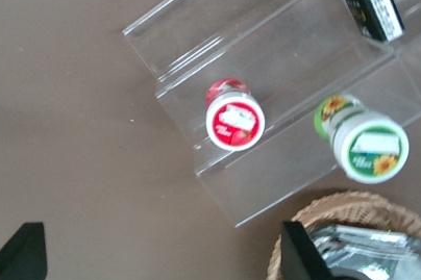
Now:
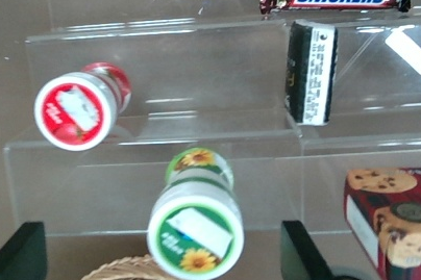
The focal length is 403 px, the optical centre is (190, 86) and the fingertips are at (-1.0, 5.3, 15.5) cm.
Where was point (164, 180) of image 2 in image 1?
[317, 133]
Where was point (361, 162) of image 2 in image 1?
out of view
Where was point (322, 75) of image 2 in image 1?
[384, 0]
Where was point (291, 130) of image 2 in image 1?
[382, 50]
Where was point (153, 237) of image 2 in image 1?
[347, 165]
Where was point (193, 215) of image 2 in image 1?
[366, 137]
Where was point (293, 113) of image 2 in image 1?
[377, 38]
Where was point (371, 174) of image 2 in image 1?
out of view
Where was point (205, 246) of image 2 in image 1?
[384, 152]
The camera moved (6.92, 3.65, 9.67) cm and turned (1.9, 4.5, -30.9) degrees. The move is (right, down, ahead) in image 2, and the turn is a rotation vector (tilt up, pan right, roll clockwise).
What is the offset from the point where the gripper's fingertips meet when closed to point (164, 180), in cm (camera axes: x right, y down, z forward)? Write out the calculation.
Same point in image 1: (317, 133)
Lens distortion: small
With the camera's turn undone = (317, 133) rotated by (-1.9, -4.5, 30.9) degrees = (240, 195)
Shift in x = 240 - 164 = 76 px
Pixels from centre = 240 - 190 = 50 px
Depth = (focal length * move right - pixels from centre * move ahead) / shift = (403 * 6.92 - 50 * 9.67) / 76 = (2788.76 - 483.5) / 76 = 2305.26 / 76 = 30.3 cm
Right of the camera = (x - centre x) * depth / focal length = (164 - 190) * 30.3 / 403 = -2.0 cm
Down from the camera = (y - centre y) * depth / focal length = (180 - 86) * 30.3 / 403 = 7.1 cm
From the fingertips = (right, down, depth) - fingertips = (-2.0, 7.1, 30.3) - (-1.0, 5.3, 15.5) = (-1.0, 1.8, 14.8) cm
Between the fingers? no
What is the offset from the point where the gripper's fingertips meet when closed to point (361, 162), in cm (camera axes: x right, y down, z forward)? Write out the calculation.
Same point in image 1: out of view, so can't triangulate
Depth: about 30.1 cm
Right of the camera = (x - centre x) * depth / focal length = (361 - 190) * 30.1 / 403 = 12.8 cm
Down from the camera = (y - centre y) * depth / focal length = (162 - 86) * 30.1 / 403 = 5.7 cm
From the fingertips = (right, down, depth) - fingertips = (12.8, 5.7, 30.1) - (-1.0, 5.3, 15.5) = (13.8, 0.4, 14.6) cm
Between the fingers? no
